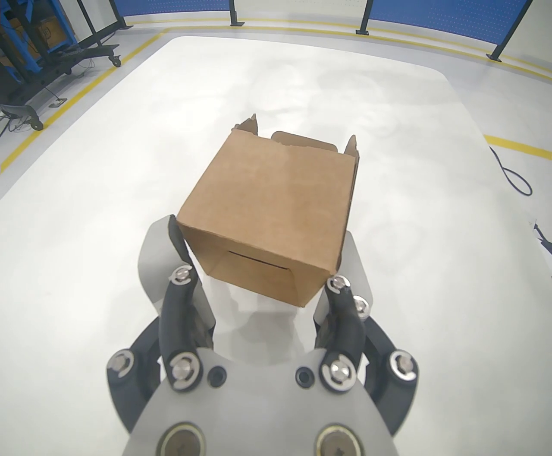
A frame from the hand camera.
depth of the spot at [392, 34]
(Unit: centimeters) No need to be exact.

210 centimeters

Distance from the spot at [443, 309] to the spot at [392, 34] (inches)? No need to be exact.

128 inches

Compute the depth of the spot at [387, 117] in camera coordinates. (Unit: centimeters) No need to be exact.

30 centimeters

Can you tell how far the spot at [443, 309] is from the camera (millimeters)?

162 millimeters

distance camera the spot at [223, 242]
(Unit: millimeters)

102 millimeters

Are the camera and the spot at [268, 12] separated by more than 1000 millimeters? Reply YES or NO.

YES

